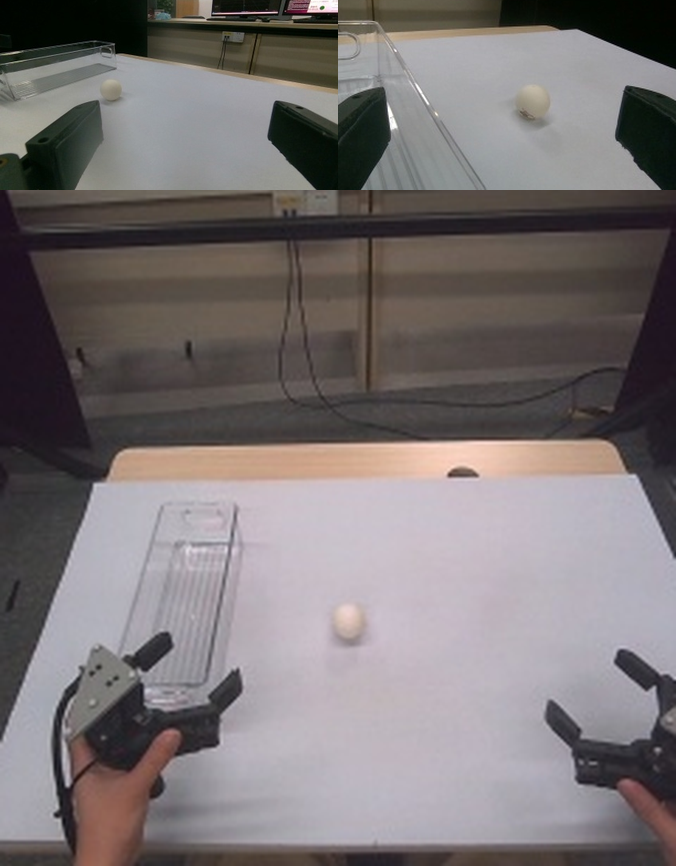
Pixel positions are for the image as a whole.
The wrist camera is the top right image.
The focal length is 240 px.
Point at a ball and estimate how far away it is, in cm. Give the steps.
Location: (531, 101)
Edges: (532, 84), (532, 119)
Size in the image = 119 - 84 = 35 px
Physical size ≈ 3.9 cm
Depth = focal length · physical size / size in the image = 240 · 3.9 / 35 = 26.7 cm
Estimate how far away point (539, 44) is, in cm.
51.8
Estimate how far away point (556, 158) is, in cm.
22.9
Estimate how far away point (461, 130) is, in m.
0.243
